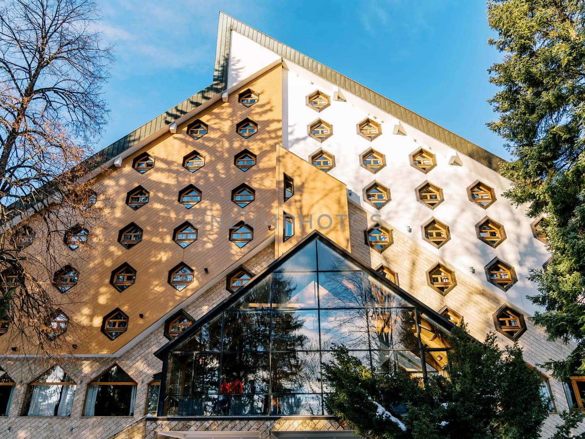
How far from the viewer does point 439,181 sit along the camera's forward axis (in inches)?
489

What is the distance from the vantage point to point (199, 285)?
1096 centimetres

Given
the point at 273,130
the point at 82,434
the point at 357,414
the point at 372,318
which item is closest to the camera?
the point at 357,414

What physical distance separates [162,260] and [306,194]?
435 cm

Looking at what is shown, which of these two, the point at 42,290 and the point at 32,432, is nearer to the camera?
the point at 42,290

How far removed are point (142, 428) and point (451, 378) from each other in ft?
19.3

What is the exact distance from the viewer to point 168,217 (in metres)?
12.0

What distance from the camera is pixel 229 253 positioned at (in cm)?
1131

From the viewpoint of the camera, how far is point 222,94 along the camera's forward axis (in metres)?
14.1

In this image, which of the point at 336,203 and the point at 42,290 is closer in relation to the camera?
the point at 42,290

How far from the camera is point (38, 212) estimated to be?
294 inches

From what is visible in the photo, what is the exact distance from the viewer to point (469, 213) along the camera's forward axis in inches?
467

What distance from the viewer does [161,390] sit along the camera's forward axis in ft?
26.7

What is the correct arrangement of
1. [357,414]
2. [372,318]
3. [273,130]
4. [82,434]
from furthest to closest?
[273,130] → [82,434] → [372,318] → [357,414]

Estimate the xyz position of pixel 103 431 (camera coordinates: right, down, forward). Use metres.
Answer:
(-4.51, 5.08, 9.92)

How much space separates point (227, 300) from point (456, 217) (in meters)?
7.08

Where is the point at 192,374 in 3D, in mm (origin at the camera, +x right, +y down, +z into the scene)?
(-1963, 3058, 8188)

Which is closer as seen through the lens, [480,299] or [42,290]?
[42,290]

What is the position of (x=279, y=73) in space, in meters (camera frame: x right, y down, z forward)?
(-0.45, -5.15, 14.75)

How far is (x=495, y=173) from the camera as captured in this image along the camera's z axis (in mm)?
12137

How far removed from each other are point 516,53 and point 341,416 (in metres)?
8.44

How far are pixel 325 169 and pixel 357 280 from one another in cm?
497

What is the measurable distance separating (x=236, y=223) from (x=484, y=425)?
25.2 ft
